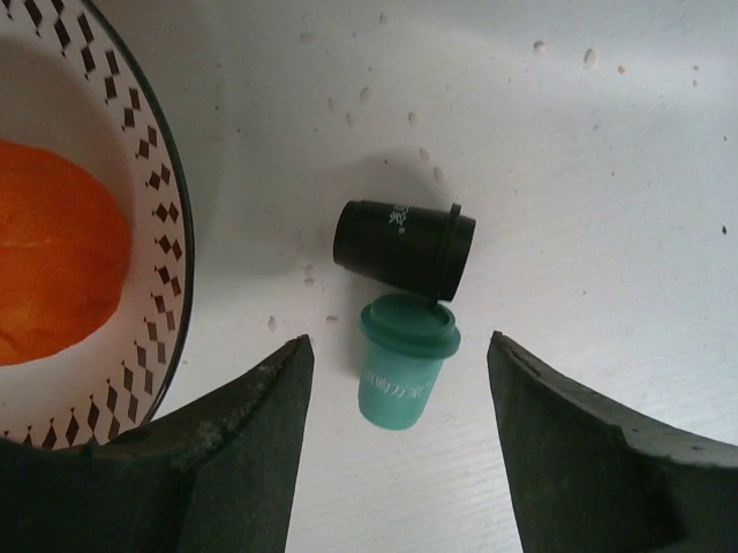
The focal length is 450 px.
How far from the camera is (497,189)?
0.503 feet

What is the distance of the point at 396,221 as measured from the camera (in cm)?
13.9

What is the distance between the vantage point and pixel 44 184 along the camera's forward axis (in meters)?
0.119

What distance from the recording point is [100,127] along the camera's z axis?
0.463ft

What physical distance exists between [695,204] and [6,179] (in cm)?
20.7

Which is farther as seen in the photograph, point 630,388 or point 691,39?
point 630,388

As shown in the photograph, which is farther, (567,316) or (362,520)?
(362,520)

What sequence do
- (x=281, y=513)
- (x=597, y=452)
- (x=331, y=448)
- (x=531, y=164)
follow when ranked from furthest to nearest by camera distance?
(x=331, y=448)
(x=531, y=164)
(x=281, y=513)
(x=597, y=452)

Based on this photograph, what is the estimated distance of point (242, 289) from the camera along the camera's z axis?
0.163 meters

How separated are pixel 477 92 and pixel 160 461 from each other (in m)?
0.138

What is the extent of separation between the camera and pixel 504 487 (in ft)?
0.591

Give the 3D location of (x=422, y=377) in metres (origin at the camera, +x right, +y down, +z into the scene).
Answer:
(0.017, 0.031, 0.143)

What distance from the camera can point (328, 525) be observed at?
0.610 ft

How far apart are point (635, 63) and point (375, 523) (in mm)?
194

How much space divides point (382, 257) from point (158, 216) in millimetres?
72

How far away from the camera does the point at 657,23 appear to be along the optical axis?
14.0cm

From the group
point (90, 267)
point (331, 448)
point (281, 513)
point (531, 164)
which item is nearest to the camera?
point (281, 513)

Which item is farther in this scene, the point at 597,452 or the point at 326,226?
the point at 326,226

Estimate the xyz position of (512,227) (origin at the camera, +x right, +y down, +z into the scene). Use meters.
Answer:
(0.049, -0.018, 0.156)

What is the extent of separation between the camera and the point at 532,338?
6.51 inches

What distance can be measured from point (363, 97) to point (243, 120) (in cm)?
4.1

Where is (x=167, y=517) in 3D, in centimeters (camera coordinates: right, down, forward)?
(-2.5, 3.0, 5.6)

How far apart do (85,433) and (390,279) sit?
0.121m
